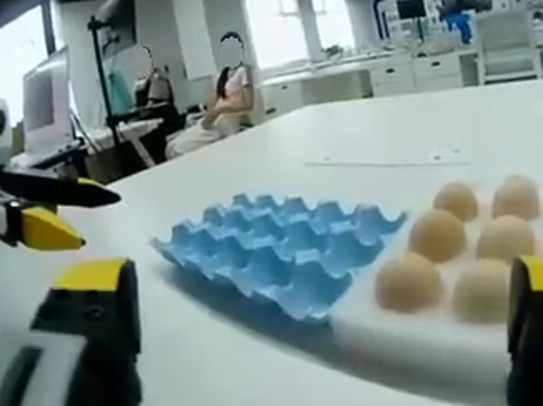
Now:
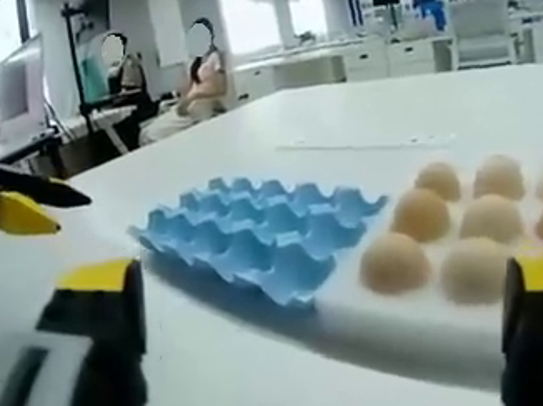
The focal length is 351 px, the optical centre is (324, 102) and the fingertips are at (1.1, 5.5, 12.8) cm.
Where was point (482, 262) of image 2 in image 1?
[496, 282]
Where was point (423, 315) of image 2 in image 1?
[437, 334]
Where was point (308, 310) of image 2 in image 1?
[323, 326]
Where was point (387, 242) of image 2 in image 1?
[403, 261]
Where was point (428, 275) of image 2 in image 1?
[443, 295]
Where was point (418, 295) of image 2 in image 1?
[433, 314]
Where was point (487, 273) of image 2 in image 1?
[500, 293]
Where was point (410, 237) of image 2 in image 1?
[425, 257]
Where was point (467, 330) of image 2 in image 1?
[480, 349]
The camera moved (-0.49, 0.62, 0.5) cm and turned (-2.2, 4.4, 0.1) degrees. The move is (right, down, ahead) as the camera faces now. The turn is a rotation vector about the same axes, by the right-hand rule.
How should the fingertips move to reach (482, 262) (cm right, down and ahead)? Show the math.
Same point in image 1: (496, 282)
Lens distortion: too large to triangulate
Estimated depth ≈ 15.8 cm
Right of the camera ≈ 8.3 cm
Down from the camera ≈ 8.4 cm
From the fingertips = (right, down, depth) - fingertips = (8.3, 8.4, 15.8) - (1.1, 5.5, 12.8) = (7.2, 2.9, 3.0) cm
Between the fingers? no
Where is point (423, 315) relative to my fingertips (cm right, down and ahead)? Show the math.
Same point in image 1: (437, 334)
Lens distortion: too large to triangulate
Estimated depth ≈ 15.3 cm
Right of the camera ≈ 5.2 cm
Down from the camera ≈ 11.1 cm
From the fingertips = (right, down, depth) - fingertips = (5.2, 11.1, 15.3) - (1.1, 5.5, 12.8) = (4.1, 5.6, 2.5) cm
Between the fingers? no
